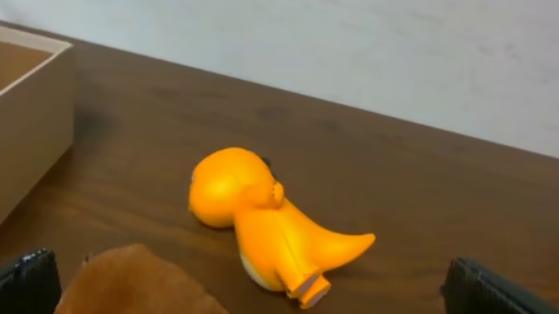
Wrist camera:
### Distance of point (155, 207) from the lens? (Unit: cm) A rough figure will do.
35

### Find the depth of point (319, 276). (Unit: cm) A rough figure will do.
28

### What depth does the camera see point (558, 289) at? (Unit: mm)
399

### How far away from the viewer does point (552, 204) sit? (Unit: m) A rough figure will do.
0.54

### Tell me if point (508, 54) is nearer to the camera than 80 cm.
yep

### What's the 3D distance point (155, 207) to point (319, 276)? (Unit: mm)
152

